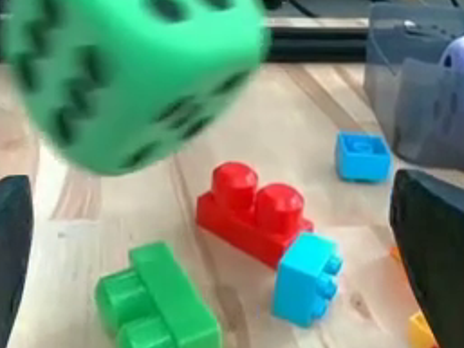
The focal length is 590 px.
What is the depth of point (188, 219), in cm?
36.8
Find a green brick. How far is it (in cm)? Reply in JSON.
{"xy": [159, 314], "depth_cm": 25.2}
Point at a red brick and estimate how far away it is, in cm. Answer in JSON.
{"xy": [244, 210], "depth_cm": 34.2}
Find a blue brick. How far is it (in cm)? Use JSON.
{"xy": [309, 276], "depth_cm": 27.5}
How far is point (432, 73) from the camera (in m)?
0.430
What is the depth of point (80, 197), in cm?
38.3
